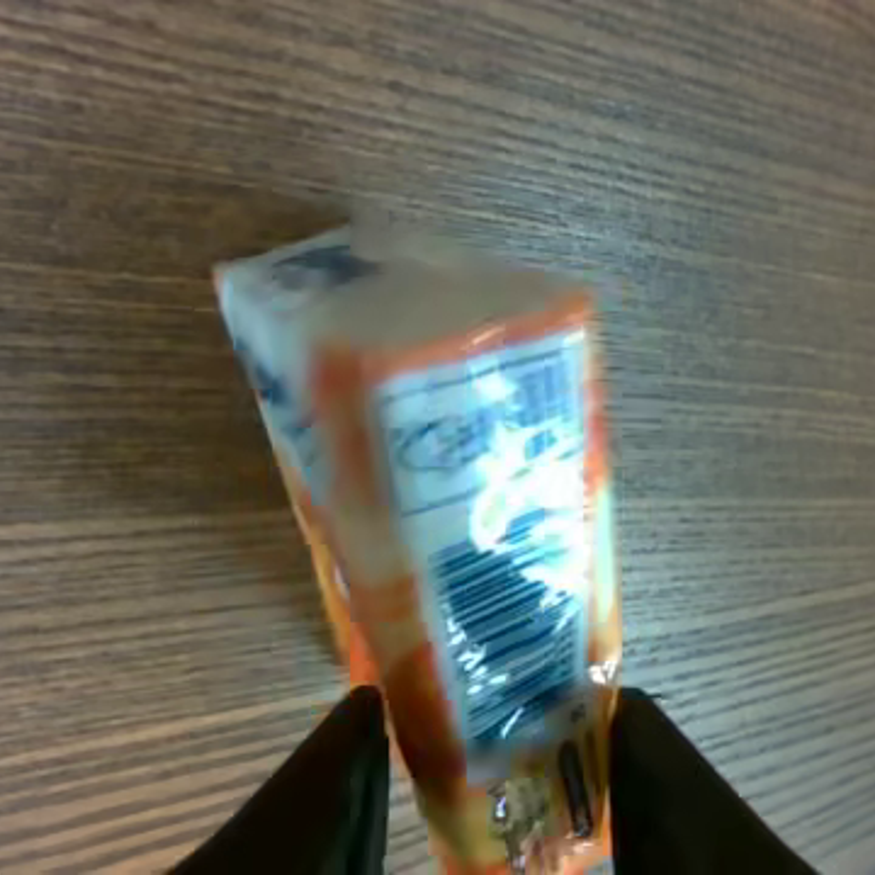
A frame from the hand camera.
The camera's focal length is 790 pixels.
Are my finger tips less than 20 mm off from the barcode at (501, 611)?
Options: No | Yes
No
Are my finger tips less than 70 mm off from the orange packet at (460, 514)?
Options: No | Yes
Yes
